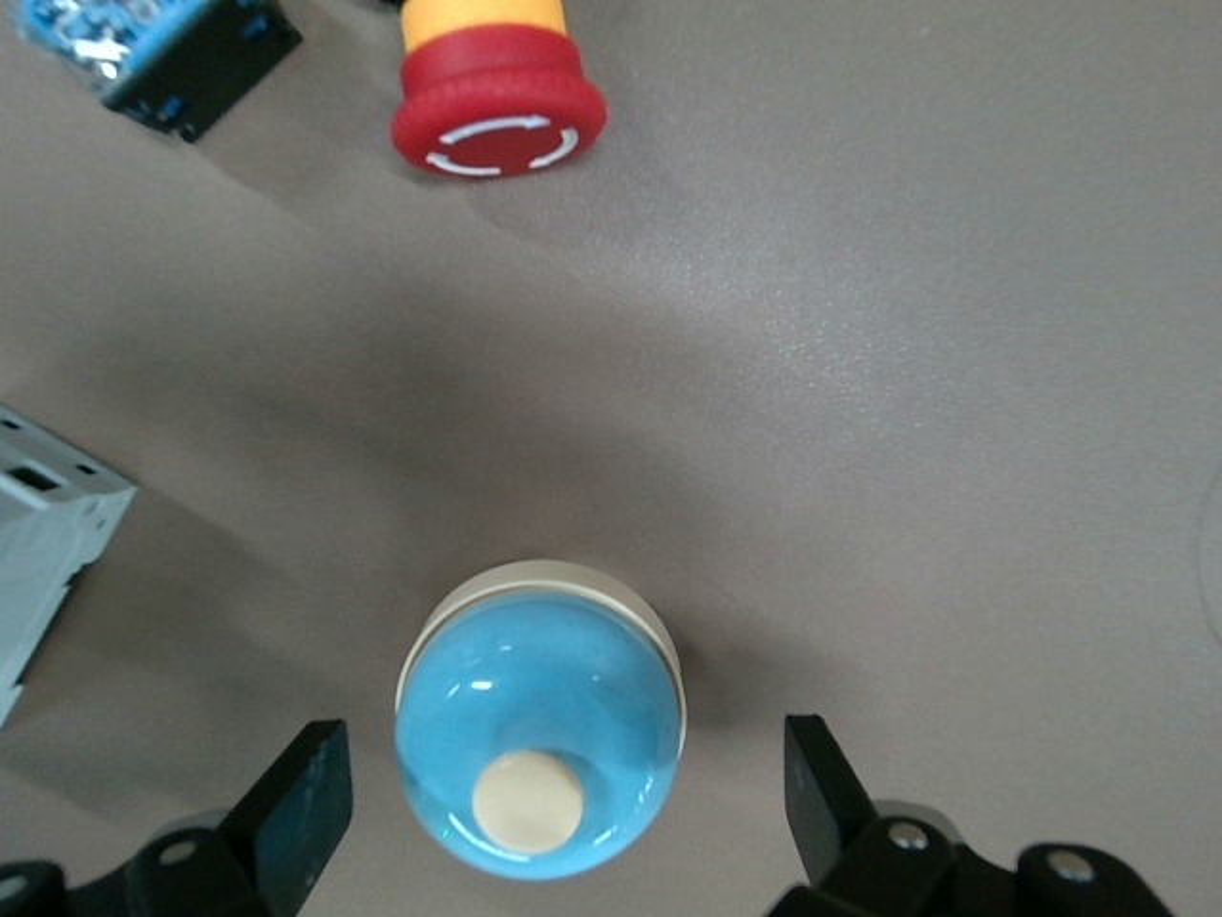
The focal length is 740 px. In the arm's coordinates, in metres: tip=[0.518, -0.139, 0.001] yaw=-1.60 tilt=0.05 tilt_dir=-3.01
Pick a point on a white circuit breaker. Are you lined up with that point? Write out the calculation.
White circuit breaker: pixel (65, 501)
Where the gripper would land: (566, 730)
Error right in the image ~ -0.093 m
Error up in the image ~ 0.057 m
Image right, in the arm's axes = (cos(yaw), sin(yaw)) = (cos(-1.60), sin(-1.60)) = (-0.029, -1.000)
Image up, in the arm's axes = (-sin(yaw), cos(yaw)) = (1.000, -0.029)
Move = error right * image right + error up * image up = -0.093 * (-0.029, -1.000) + 0.057 * (1.000, -0.029) = (0.060, 0.091) m
New position = tip + move = (0.518, -0.139) + (0.060, 0.091) = (0.578, -0.048) m
Distance to move = sqrt(0.060**2 + 0.091**2) = 0.109 m
Lined up (within 0.02 m)? 0.109 >= 0.02, so no
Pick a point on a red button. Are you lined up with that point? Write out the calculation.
Red button: pixel (499, 96)
Where the gripper would land: (566, 730)
Error right in the image ~ -0.006 m
Error up in the image ~ 0.124 m
Image right, in the arm's axes = (cos(yaw), sin(yaw)) = (cos(-1.60), sin(-1.60)) = (-0.029, -1.000)
Image up, in the arm's axes = (-sin(yaw), cos(yaw)) = (1.000, -0.029)
Move = error right * image right + error up * image up = -0.006 * (-0.029, -1.000) + 0.124 * (1.000, -0.029) = (0.124, 0.002) m
New position = tip + move = (0.518, -0.139) + (0.124, 0.002) = (0.642, -0.137) m
Distance to move = sqrt(0.124**2 + 0.002**2) = 0.124 m
Lined up (within 0.02 m)? 0.124 >= 0.02, so no
